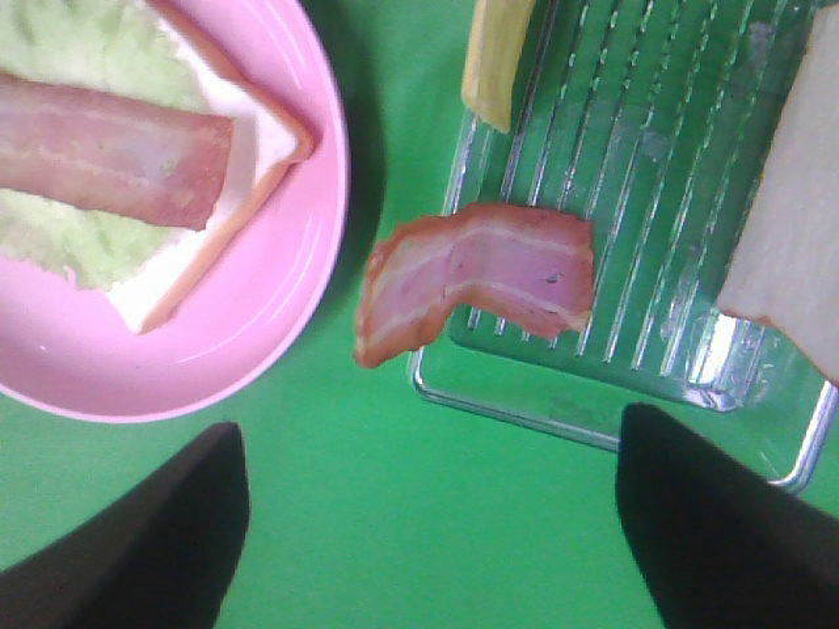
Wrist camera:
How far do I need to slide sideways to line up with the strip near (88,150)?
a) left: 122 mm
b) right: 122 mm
a
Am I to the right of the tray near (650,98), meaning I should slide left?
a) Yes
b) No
b
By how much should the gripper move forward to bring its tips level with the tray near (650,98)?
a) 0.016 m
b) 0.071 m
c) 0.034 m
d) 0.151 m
d
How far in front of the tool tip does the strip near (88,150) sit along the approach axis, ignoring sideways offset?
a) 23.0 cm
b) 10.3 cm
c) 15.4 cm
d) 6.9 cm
c
